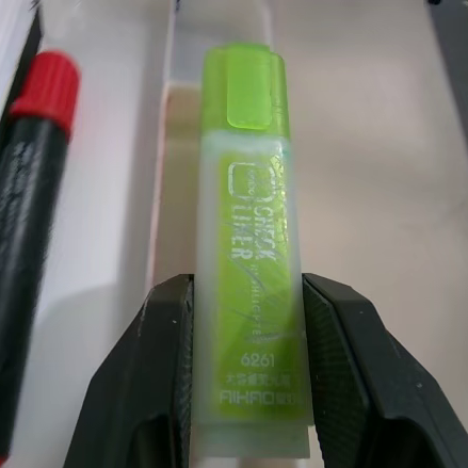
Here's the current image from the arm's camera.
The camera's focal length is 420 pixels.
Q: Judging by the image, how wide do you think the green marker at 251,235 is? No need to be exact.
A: 22 millimetres
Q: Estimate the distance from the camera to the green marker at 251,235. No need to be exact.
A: 92 millimetres
